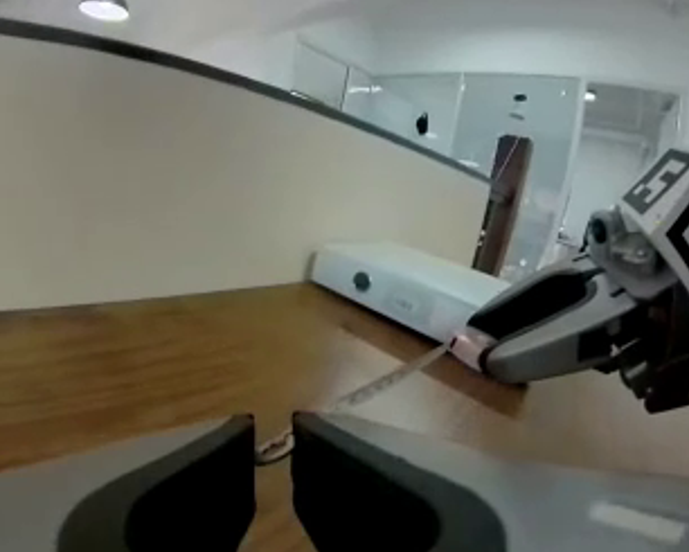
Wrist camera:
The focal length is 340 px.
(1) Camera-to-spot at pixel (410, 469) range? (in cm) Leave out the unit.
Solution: 7.5
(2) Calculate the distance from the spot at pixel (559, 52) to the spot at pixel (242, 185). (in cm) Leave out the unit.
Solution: 370.1
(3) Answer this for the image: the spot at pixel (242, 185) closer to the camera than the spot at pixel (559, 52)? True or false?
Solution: true
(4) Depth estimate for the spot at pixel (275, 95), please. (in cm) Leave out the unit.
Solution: 37.7
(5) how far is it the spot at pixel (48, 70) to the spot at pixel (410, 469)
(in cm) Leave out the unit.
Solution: 35.3
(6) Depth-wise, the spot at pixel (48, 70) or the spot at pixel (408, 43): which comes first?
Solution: spot at pixel (48, 70)
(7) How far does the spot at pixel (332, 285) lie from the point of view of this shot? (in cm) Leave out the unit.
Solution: 49.4
